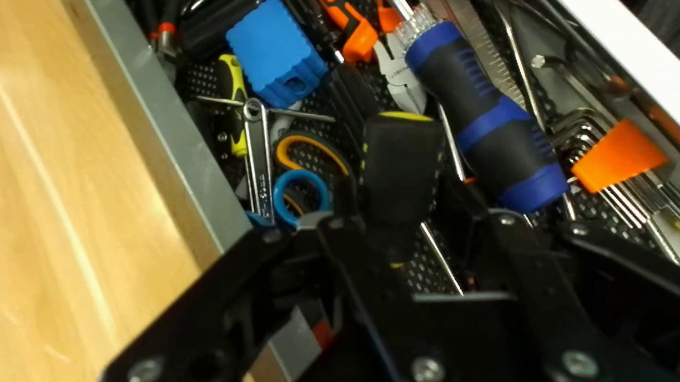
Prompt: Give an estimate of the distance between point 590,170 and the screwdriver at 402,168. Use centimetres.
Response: It's about 15.7 centimetres.

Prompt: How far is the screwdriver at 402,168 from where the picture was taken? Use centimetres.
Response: It's 15.2 centimetres away.

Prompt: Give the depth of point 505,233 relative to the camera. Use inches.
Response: Estimated at 4.5 inches.

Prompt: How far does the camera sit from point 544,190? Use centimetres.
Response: Roughly 22.9 centimetres.

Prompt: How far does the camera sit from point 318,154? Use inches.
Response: 11.5 inches or so.

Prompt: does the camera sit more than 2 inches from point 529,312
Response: Yep

